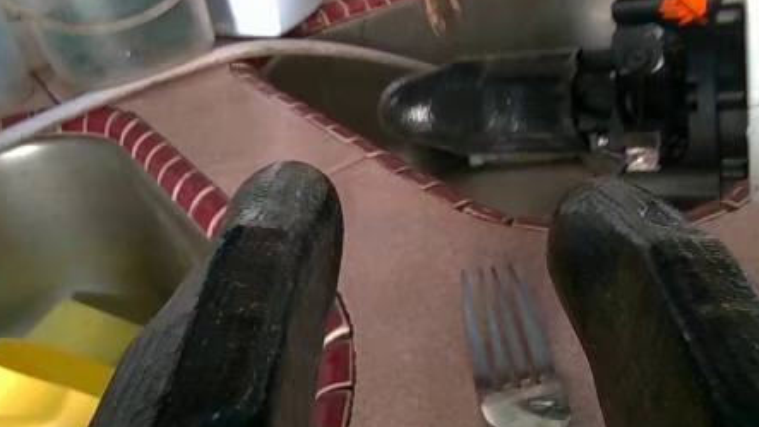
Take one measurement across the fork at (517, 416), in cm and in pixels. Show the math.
Real span ~ 2.3 cm
Endpoints: (489, 423), (568, 404)
Span in the image = sqrt((568 - 489)**2 + (423 - 404)**2) = 81 px
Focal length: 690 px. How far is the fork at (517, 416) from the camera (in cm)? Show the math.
Distance = focal length * real span / span in the image = 690 * 2.3 / 81 = 19.6 cm
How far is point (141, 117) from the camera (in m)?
0.395
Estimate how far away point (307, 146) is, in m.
0.341
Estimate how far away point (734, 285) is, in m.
0.069
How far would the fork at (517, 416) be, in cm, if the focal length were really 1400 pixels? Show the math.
Distance = focal length * real span / span in the image = 1400 * 2.3 / 81 = 39.8 cm
